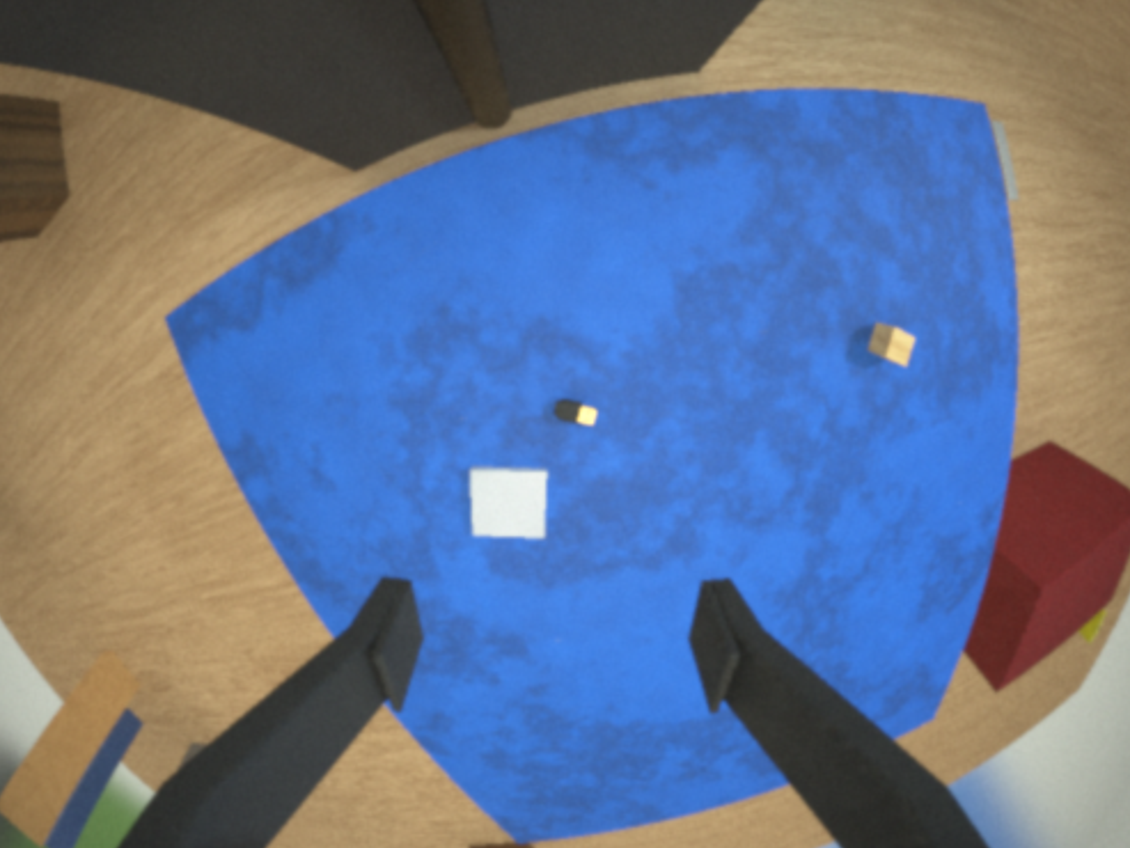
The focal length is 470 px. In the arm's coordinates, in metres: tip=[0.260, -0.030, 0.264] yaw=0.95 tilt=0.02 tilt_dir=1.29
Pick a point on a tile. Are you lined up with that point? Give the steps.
Tile: pixel (507, 500)
Where the gripper would land: (548, 364)
Error right in the picture ~ -0.034 m
Error up in the picture ~ -0.109 m
Picture right, in the arm's axes = (cos(yaw), sin(yaw)) = (cos(0.95), sin(0.95)) = (0.582, 0.813)
Picture up, in the arm's axes = (-sin(yaw), cos(yaw)) = (-0.813, 0.582)
Move = error right * picture right + error up * picture up = -0.034 * (0.582, 0.813) + (-0.109) * (-0.813, 0.582) = (0.069, -0.091) m
Target = tip + move = (0.260, -0.030) + (0.069, -0.091) = (0.329, -0.121) m
Length of the move = sqrt(0.069**2 + (-0.091)**2) = 0.114 m
Lined up (within 0.02 m)? 0.114 >= 0.02, so no
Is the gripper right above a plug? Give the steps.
Plug: pixel (574, 411)
Where the gripper would land: (548, 364)
Error right in the picture ~ 0.019 m
Error up in the picture ~ -0.033 m
Picture right, in the arm's axes = (cos(yaw), sin(yaw)) = (cos(0.95), sin(0.95)) = (0.582, 0.813)
Picture up, in the arm's axes = (-sin(yaw), cos(yaw)) = (-0.813, 0.582)
Move = error right * picture right + error up * picture up = 0.019 * (0.582, 0.813) + (-0.033) * (-0.813, 0.582) = (0.038, -0.004) m
Target = tip + move = (0.260, -0.030) + (0.038, -0.004) = (0.298, -0.034) m
Length of the move = sqrt(0.038**2 + (-0.004)**2) = 0.038 m
Lined up (within 0.02 m)? 0.038 >= 0.02, so no
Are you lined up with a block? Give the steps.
Block: pixel (890, 344)
Where the gripper would land: (548, 364)
Error right in the picture ~ 0.280 m
Error up in the picture ~ 0.038 m
Picture right, in the arm's axes = (cos(yaw), sin(yaw)) = (cos(0.95), sin(0.95)) = (0.582, 0.813)
Picture up, in the arm's axes = (-sin(yaw), cos(yaw)) = (-0.813, 0.582)
Move = error right * picture right + error up * picture up = 0.280 * (0.582, 0.813) + 0.038 * (-0.813, 0.582) = (0.132, 0.250) m
Target = tip + move = (0.260, -0.030) + (0.132, 0.250) = (0.392, 0.220) m
Length of the move = sqrt(0.132**2 + 0.250**2) = 0.283 m
Lined up (within 0.02 m)? 0.283 >= 0.02, so no
